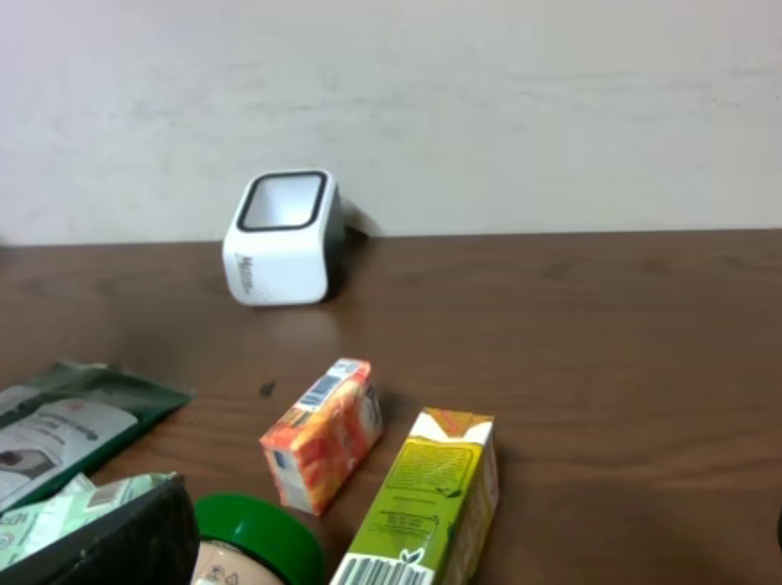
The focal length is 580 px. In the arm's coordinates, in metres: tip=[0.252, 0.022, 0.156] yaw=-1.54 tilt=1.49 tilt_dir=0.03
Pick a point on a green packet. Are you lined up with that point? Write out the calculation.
Green packet: pixel (33, 525)
Going straight down, the gripper lands: below the image
Gap right in the image ≈ -0.231 m
Gap up in the image ≈ 0.129 m
Image right, in the arm's axes = (cos(yaw), sin(yaw)) = (cos(-1.54), sin(-1.54)) = (0.031, -1.000)
Image up, in the arm's axes = (-sin(yaw), cos(yaw)) = (1.000, 0.031)
Move = gap right × image right + gap up × image up = -0.231 × (0.031, -1.000) + 0.129 × (1.000, 0.031) = (0.122, 0.235) m
New position = tip + move = (0.252, 0.022) + (0.122, 0.235) = (0.374, 0.257) m
Distance to move = √(0.122² + 0.235²) = 0.265 m
Lined up (within 0.02 m)? 0.265 ≥ 0.02, so no
